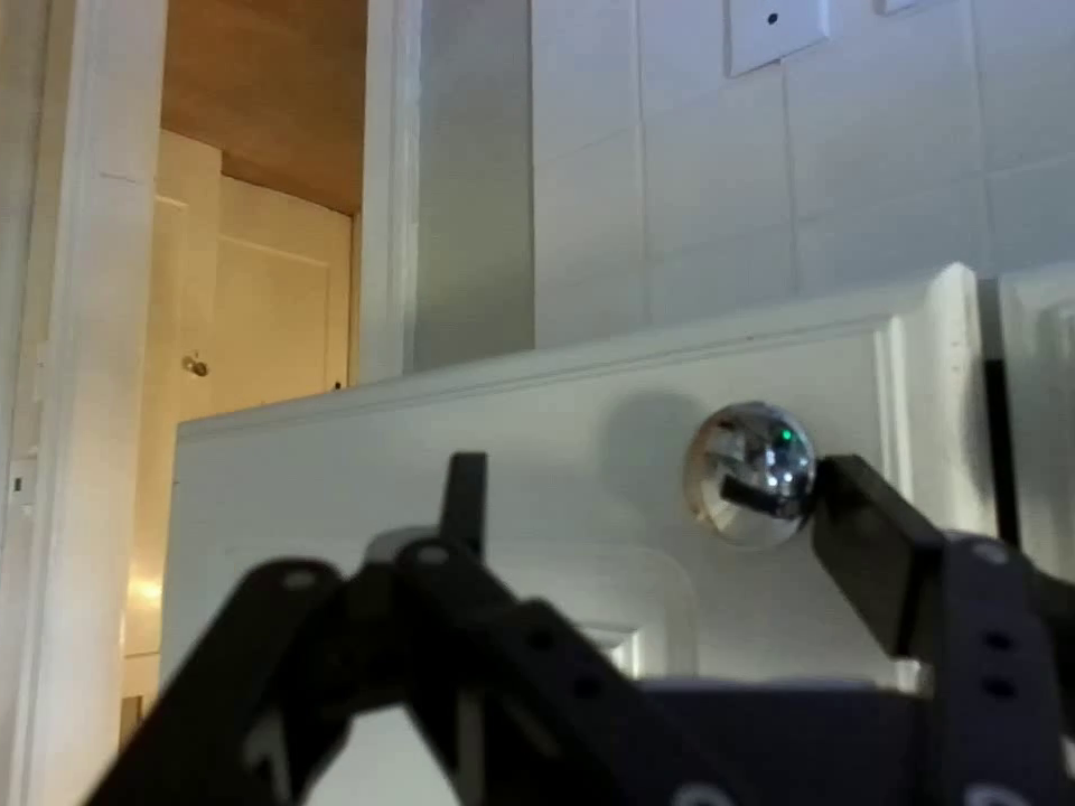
A grasp on the round shiny knob seen at (749, 477) requires a jaw opening of about 2.6 cm.
The z-distance from the camera to the round shiny knob seen at (749, 477) is 16.8 cm.
